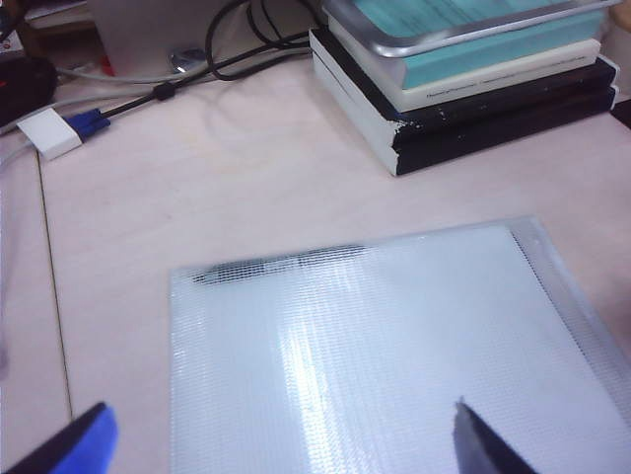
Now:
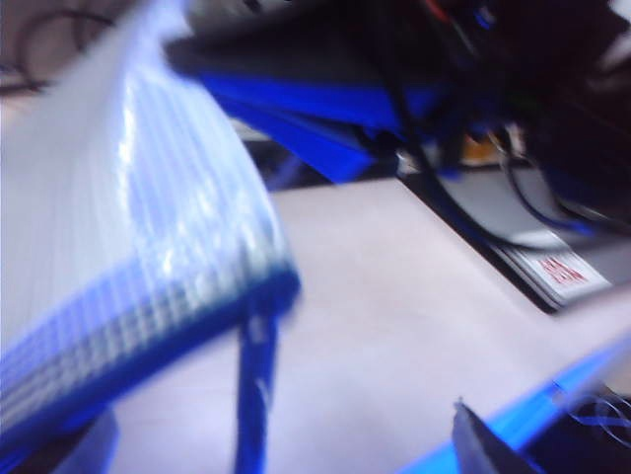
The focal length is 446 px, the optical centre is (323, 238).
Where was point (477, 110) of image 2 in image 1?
out of view
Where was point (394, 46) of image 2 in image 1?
out of view
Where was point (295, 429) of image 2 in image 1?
[570, 442]
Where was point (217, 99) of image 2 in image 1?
moved
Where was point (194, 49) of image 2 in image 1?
out of view
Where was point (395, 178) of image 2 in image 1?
[606, 112]
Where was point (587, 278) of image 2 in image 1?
out of view
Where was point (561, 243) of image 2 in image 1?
out of view
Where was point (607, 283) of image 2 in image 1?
out of view
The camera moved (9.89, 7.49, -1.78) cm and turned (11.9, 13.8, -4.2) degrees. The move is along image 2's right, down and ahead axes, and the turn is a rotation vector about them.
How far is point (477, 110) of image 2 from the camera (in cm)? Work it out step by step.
Same point in image 1: out of view, so can't triangulate
Depth by eye ≈ 19.5 cm
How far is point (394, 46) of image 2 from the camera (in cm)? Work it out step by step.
Same point in image 1: out of view, so can't triangulate
Depth by eye ≈ 14.9 cm
